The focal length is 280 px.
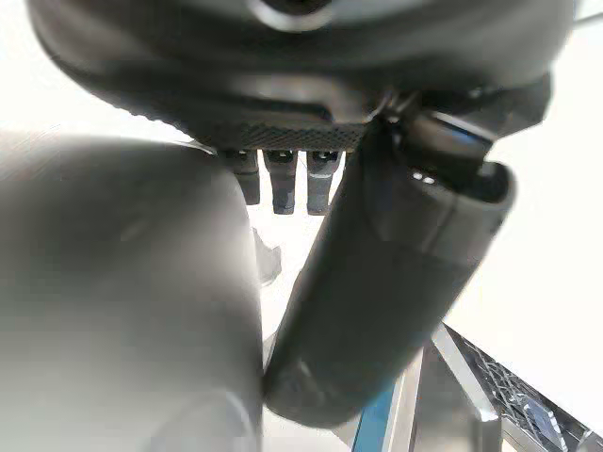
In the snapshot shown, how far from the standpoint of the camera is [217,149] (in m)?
0.10

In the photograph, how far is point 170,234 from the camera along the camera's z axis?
0.223 feet

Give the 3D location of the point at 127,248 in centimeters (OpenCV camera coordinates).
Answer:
(-3.9, 0.1, 6.1)

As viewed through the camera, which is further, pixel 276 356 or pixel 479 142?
pixel 276 356

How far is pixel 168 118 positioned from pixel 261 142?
0.02 meters

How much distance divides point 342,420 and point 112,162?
92 mm

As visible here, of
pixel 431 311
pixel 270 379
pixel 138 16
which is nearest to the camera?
pixel 138 16

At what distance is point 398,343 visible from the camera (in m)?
0.07

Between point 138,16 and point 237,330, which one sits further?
point 237,330

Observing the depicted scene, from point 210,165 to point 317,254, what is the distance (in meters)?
0.05

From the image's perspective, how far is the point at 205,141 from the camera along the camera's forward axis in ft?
0.24

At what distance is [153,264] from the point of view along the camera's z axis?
6.3 cm

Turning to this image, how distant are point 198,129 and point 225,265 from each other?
0.03 meters

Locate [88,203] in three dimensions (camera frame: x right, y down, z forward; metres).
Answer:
(-0.048, -0.008, 0.062)

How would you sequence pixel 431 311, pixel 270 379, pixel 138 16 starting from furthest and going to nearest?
pixel 270 379 → pixel 431 311 → pixel 138 16

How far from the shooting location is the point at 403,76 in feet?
0.15

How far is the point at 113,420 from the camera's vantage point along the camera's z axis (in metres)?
0.05

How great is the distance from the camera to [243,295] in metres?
0.08

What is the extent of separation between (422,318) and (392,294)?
1.1cm

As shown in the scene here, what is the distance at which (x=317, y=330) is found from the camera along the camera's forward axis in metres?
0.07

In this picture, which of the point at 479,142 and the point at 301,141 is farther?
the point at 301,141

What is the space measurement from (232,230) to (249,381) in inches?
1.65

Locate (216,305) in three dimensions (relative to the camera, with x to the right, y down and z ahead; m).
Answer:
(-0.024, 0.016, 0.071)
